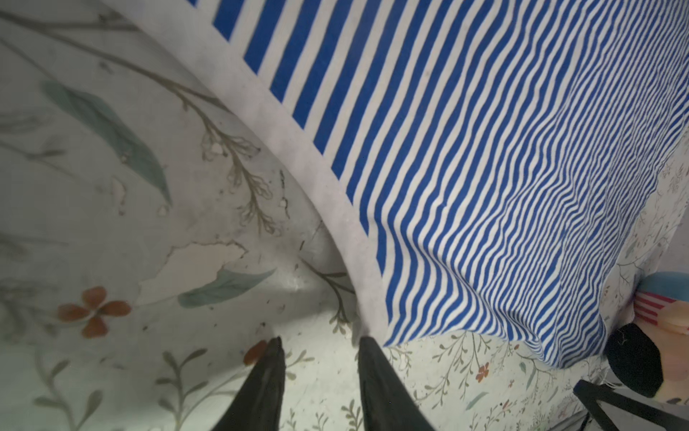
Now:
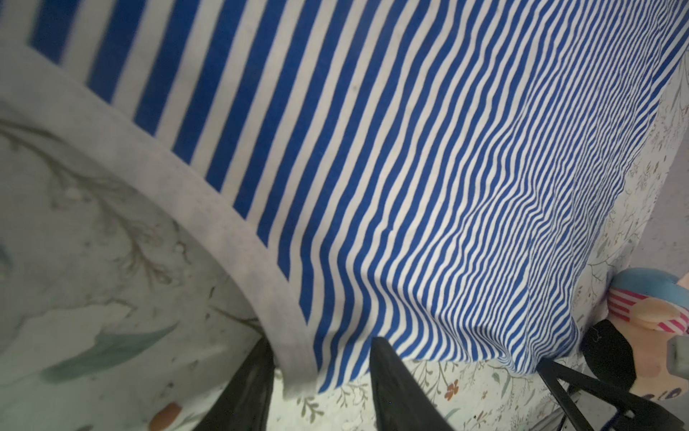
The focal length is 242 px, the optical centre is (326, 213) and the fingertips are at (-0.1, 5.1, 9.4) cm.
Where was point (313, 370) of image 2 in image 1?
[385, 323]
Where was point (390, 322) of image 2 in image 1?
[446, 289]
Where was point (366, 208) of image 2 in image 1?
[427, 183]
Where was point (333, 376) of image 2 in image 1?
[398, 333]
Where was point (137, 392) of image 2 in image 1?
[240, 326]
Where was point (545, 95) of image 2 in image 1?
[586, 89]
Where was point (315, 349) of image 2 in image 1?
[387, 303]
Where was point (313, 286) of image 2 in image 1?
[386, 246]
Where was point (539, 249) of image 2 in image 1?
[572, 241]
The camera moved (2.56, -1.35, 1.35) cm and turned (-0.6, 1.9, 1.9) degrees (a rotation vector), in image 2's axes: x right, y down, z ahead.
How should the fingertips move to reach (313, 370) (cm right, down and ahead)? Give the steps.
In image 1: (385, 323)
Lens distortion: small
Without the rotation = (385, 323) rotated by (0.6, -1.9, -1.9) degrees = (380, 317)
Disparity in x = 380 - 313 = 67 px
Pixels from centre = 380 - 326 = 54 px
Depth = (focal length * move right - pixels from centre * move ahead) / disparity = (242 * 2.56 - 54 * 1.35) / 67 = (619.52 - 72.9) / 67 = 546.62 / 67 = 8.2 cm
Right of the camera ~ -0.4 cm
Down from the camera ~ 5.0 cm
Offset = (right, down, depth) - fingertips = (-0.4, 5.0, 8.2) - (-0.1, 5.1, 9.4) = (-0.3, -0.1, -1.2) cm
Between the fingers? yes
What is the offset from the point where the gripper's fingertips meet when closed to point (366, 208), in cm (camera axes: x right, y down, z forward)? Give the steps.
In image 1: (427, 183)
Lens distortion: small
Without the rotation = (427, 183) rotated by (0.6, -1.9, -1.9) degrees = (417, 178)
Disparity in x = 417 - 366 = 51 px
Pixels from centre = 417 - 326 = 91 px
Depth = (focal length * move right - pixels from centre * move ahead) / disparity = (242 * 2.56 - 91 * 1.35) / 51 = (619.52 - 122.85) / 51 = 496.67 / 51 = 9.7 cm
Right of the camera = (x - centre x) * depth / focal length = (366 - 326) * 9.7 / 242 = 1.6 cm
Down from the camera = (y - centre y) * depth / focal length = (208 - 213) * 9.7 / 242 = -0.2 cm
Offset = (right, down, depth) - fingertips = (1.6, -0.2, 9.7) - (-0.1, 5.1, 9.4) = (1.7, -5.3, 0.3) cm
Between the fingers? no
